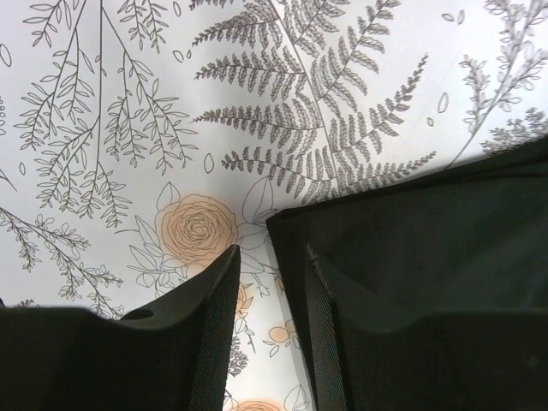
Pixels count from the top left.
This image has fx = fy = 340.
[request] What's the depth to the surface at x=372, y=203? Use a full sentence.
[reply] From where the picture was taken, the surface at x=372, y=203 is about 16.2 centimeters away.
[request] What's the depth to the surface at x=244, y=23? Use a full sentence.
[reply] From where the picture was taken, the surface at x=244, y=23 is about 13.3 centimeters away.
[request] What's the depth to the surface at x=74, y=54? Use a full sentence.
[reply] From where the picture was taken, the surface at x=74, y=54 is about 13.4 centimeters away.
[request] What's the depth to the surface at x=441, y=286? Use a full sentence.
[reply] From where the picture was taken, the surface at x=441, y=286 is about 17.2 centimeters away.
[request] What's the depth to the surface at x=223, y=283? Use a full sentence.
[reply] From where the picture was taken, the surface at x=223, y=283 is about 10.2 centimeters away.
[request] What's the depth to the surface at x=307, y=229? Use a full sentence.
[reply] From where the picture was taken, the surface at x=307, y=229 is about 16.6 centimeters away.
